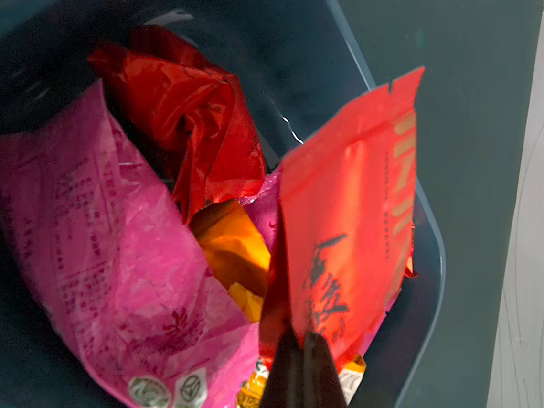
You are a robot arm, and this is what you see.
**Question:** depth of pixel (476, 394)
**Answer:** Looking through the camera, pixel (476, 394) is about 17.1 inches away.

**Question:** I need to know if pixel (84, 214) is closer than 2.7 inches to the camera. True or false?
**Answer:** false

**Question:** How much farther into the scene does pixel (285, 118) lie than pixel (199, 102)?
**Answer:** The extra depth of pixel (285, 118) over pixel (199, 102) is 2.5 inches.

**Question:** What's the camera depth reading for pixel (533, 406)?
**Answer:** Measured from the camera, pixel (533, 406) is 18.0 inches away.

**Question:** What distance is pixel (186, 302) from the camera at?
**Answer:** Relative to the camera, pixel (186, 302) sits at a depth of 4.9 inches.

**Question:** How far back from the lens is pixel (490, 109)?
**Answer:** The depth of pixel (490, 109) is 13.5 inches.

